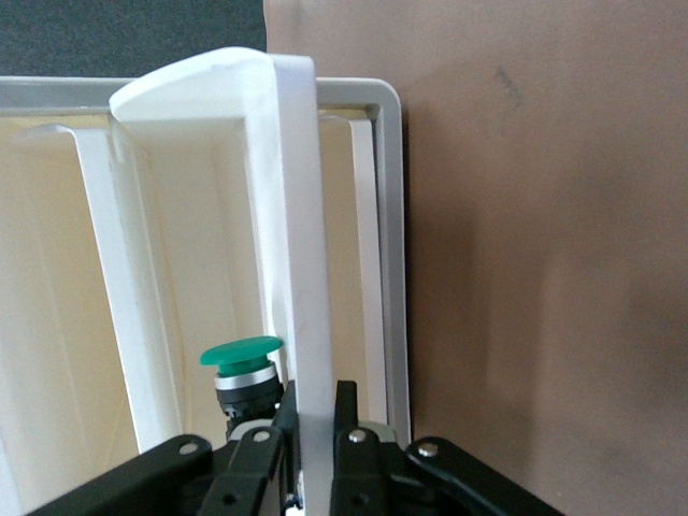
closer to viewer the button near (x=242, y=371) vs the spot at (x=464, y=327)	the button near (x=242, y=371)
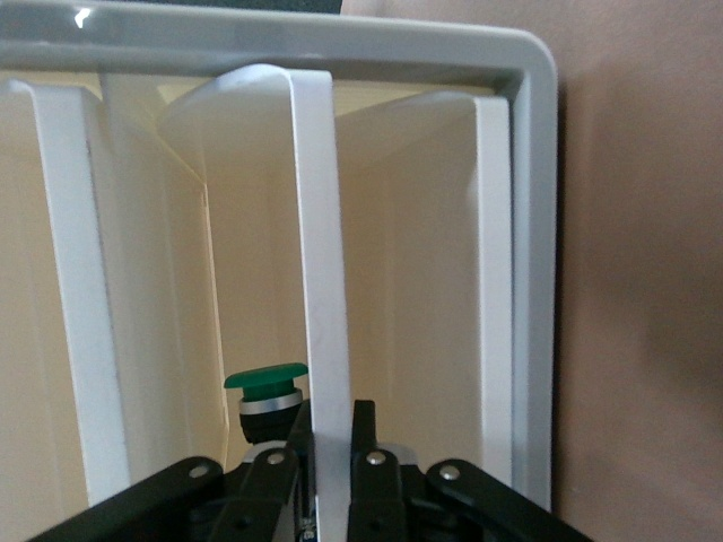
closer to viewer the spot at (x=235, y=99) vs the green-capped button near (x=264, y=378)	the spot at (x=235, y=99)
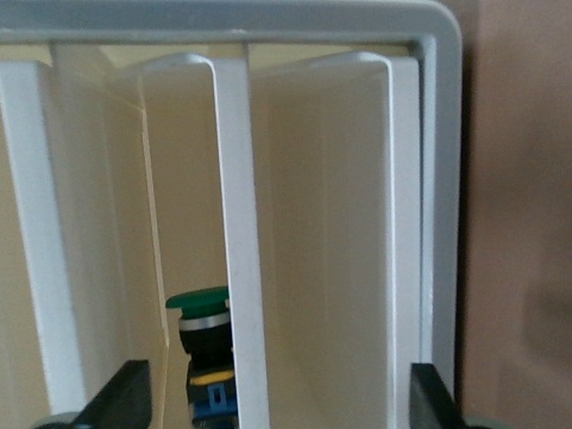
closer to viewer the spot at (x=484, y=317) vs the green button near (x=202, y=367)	the spot at (x=484, y=317)
